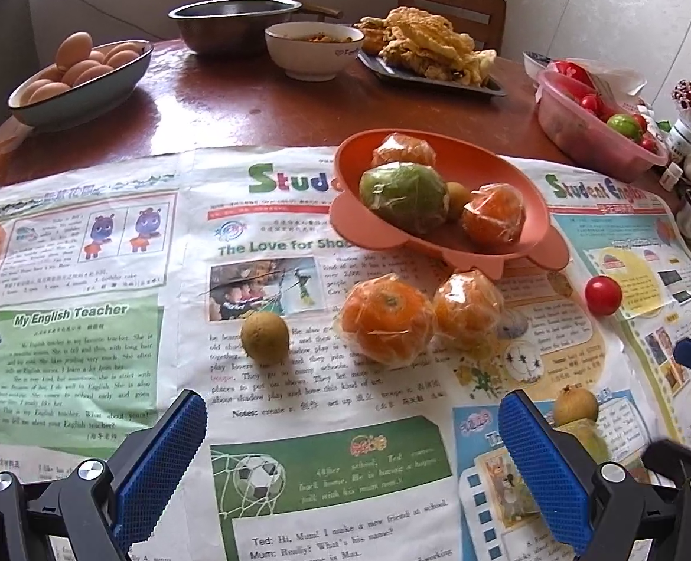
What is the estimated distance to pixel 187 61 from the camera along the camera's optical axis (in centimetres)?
40.5

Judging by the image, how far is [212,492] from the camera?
12.3 centimetres

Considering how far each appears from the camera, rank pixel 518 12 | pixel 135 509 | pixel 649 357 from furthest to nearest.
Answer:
pixel 518 12 > pixel 649 357 > pixel 135 509

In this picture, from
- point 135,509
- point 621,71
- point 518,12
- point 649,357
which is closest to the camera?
point 135,509

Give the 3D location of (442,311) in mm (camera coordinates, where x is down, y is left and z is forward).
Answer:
(14, -46, 170)

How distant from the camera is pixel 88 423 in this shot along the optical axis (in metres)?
0.13

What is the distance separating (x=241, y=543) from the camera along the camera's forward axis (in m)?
0.11

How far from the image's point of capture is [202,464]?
129mm

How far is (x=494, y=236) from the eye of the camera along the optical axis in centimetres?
20.4

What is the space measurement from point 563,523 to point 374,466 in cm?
9.3

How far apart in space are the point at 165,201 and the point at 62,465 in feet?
0.56

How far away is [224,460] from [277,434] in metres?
0.03

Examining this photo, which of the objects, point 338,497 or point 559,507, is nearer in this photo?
point 559,507

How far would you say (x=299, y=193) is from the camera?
0.23 m

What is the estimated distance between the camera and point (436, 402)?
0.534ft

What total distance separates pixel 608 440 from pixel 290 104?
1.251 feet

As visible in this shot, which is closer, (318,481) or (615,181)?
(318,481)

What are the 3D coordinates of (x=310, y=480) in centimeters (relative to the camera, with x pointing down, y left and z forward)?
(8.2, 1.5, 13.3)

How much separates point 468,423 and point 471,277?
0.236ft

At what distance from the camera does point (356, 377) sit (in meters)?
0.17

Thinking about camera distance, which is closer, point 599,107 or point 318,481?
point 318,481

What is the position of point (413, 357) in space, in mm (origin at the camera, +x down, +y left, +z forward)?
(33, -29, 153)

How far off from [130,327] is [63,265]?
7.6 cm
